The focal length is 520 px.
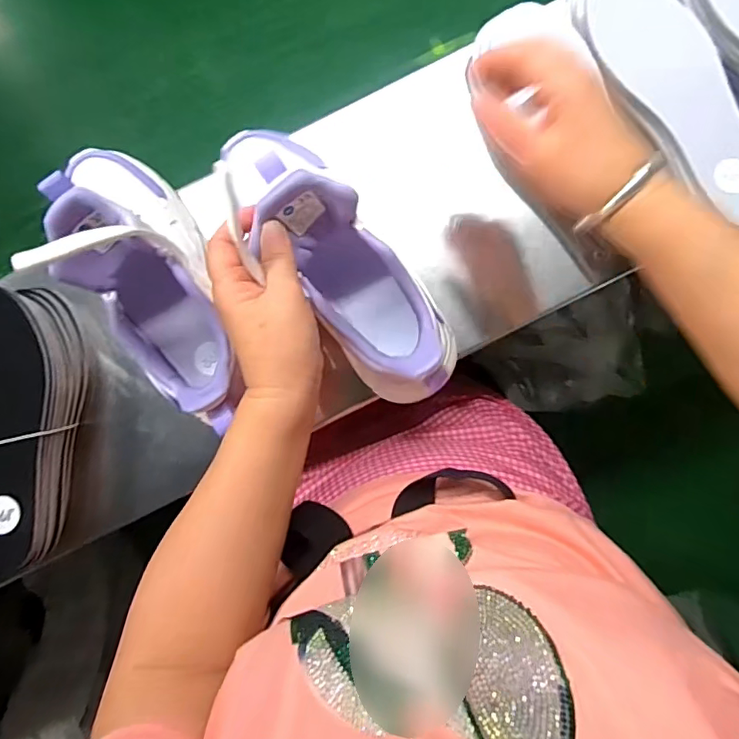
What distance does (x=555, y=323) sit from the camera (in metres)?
1.062

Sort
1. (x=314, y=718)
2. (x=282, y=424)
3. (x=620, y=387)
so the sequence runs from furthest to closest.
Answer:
(x=620, y=387)
(x=282, y=424)
(x=314, y=718)

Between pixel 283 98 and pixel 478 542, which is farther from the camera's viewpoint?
pixel 283 98

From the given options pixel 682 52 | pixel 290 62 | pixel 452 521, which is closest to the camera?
pixel 452 521

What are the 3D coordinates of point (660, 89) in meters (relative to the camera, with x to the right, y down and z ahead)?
(0.235, -0.226, 0.415)

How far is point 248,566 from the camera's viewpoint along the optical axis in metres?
0.301

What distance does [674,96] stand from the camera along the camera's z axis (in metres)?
0.411

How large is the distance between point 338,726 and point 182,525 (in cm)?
14.7

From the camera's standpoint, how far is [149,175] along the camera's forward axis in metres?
0.409

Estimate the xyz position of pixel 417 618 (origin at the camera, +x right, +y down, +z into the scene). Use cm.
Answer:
(2.2, 11.5, 24.8)

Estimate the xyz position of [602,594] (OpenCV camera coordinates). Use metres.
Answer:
(0.102, 0.098, 0.236)

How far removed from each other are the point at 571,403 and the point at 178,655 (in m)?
0.979

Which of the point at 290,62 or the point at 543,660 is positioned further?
the point at 290,62

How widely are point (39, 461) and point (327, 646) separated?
27.6cm

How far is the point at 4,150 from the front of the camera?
1.626ft

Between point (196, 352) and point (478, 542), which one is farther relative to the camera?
point (196, 352)

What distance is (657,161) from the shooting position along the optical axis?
0.270m

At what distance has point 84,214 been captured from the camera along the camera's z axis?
313 mm

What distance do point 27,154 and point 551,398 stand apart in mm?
977

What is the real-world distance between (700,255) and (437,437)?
0.256 meters

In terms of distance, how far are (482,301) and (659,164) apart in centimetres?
36.3

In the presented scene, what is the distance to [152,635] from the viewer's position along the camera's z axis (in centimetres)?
29.3

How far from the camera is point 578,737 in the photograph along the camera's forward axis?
0.637 feet
